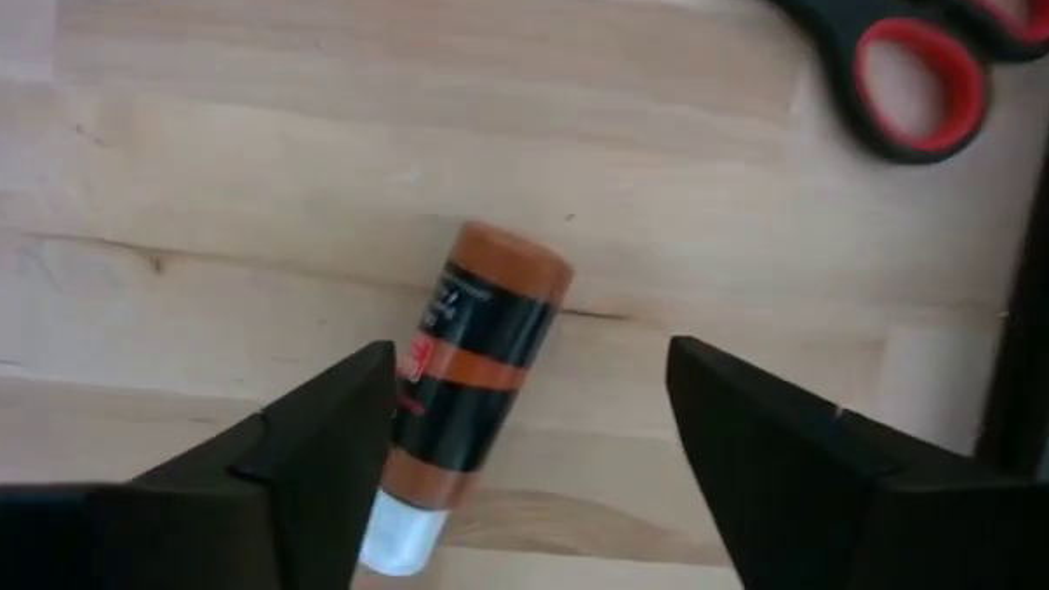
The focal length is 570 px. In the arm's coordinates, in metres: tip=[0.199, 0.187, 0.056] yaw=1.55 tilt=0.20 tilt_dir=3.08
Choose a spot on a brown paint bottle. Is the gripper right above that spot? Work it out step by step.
Brown paint bottle: pixel (491, 310)
Where the gripper would land: (531, 315)
Offset right in the image ≈ -0.011 m
Offset up in the image ≈ 0.001 m
Image right, in the arm's axes = (cos(yaw), sin(yaw)) = (cos(1.55), sin(1.55)) = (0.021, 1.000)
Image up, in the arm's axes = (-sin(yaw), cos(yaw)) = (-1.000, 0.021)
Move = offset right * image right + offset up * image up = -0.011 * (0.021, 1.000) + 0.001 * (-1.000, 0.021) = (-0.001, -0.011) m
New position = tip + move = (0.199, 0.187) + (-0.001, -0.011) = (0.198, 0.176) m
Length of the move = sqrt((-0.001)^2 + (-0.011)^2) = 0.011 m
Lined up (within 0.02 m)? 0.011 < 0.02, so yes
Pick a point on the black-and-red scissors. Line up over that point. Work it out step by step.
Black-and-red scissors: pixel (936, 18)
Where the gripper would land: (531, 315)
Offset right in the image ≈ 0.117 m
Offset up in the image ≈ 0.081 m
Image right, in the arm's axes = (cos(yaw), sin(yaw)) = (cos(1.55), sin(1.55)) = (0.021, 1.000)
Image up, in the arm's axes = (-sin(yaw), cos(yaw)) = (-1.000, 0.021)
Move = offset right * image right + offset up * image up = 0.117 * (0.021, 1.000) + 0.081 * (-1.000, 0.021) = (-0.079, 0.119) m
New position = tip + move = (0.199, 0.187) + (-0.079, 0.119) = (0.120, 0.306) m
Length of the move = sqrt((-0.079)^2 + 0.119^2) = 0.143 m
Lined up before the move (within 0.02 m)? 0.143 >= 0.02, so no
